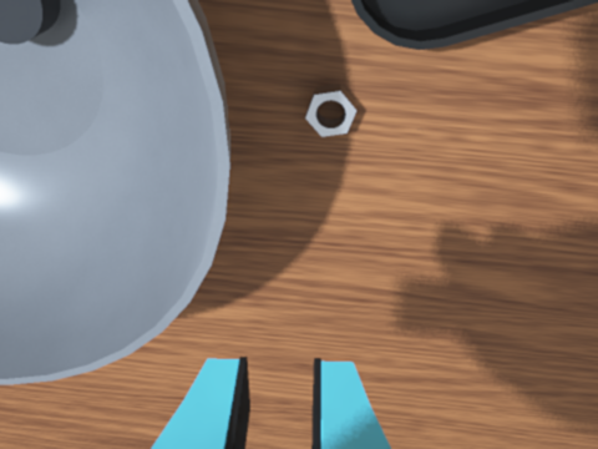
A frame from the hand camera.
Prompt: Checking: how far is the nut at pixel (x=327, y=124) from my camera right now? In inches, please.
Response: 7.9 inches from the camera.

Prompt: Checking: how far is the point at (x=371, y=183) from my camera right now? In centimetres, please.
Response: Roughly 21.9 centimetres from the viewpoint.

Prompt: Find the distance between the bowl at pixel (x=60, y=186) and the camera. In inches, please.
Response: The camera is 8.7 inches from the bowl at pixel (x=60, y=186).

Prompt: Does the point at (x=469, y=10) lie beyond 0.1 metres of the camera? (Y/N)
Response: Y

